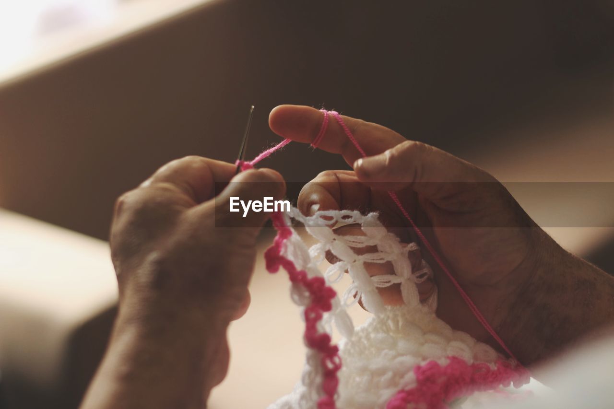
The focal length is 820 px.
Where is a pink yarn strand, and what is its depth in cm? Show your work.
Position in the image: (429, 247)
Endpoints: (331, 111), (514, 359)
Size in the image = √((514 - 331)² + (359 - 111)²) = 308 px
True size ≈ 18.0 cm
Depth = focal length × true size / size in the image = 820 × 18.0 / 308 = 47.9 cm
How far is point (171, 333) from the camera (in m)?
0.369
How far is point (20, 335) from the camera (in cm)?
63.6
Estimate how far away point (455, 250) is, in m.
0.473
